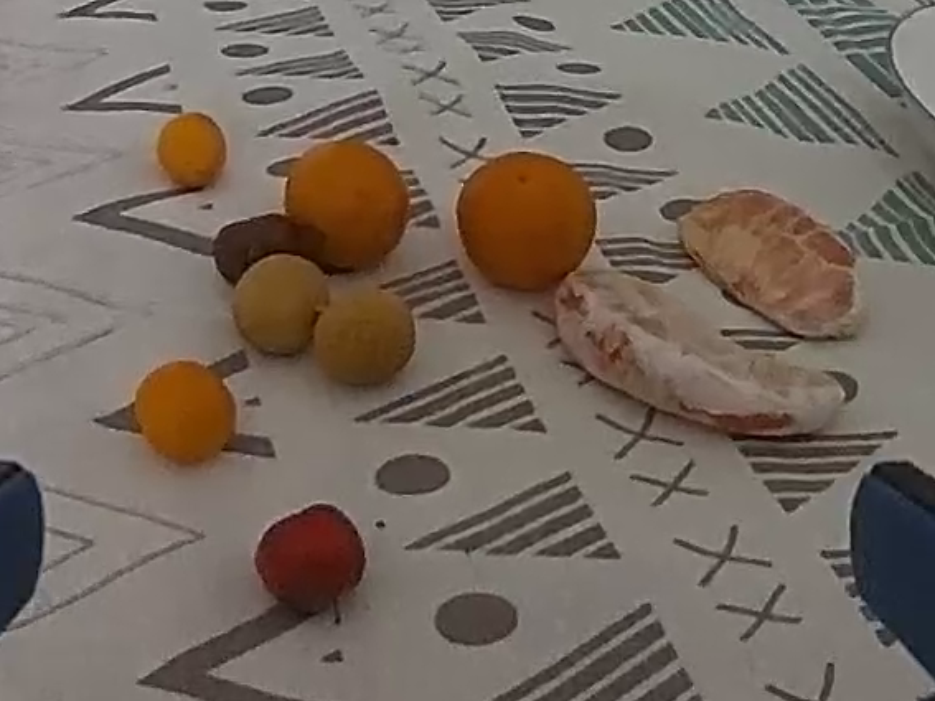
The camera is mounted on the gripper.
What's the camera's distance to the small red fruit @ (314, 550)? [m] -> I'd say 0.252 metres.
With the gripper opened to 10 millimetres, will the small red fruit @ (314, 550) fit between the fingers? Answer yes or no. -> No.
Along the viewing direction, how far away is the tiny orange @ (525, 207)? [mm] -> Somewhere near 358 millimetres.
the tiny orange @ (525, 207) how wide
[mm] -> Around 40 millimetres across.
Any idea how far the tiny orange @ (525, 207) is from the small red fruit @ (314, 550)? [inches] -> Estimated: 5.4 inches.
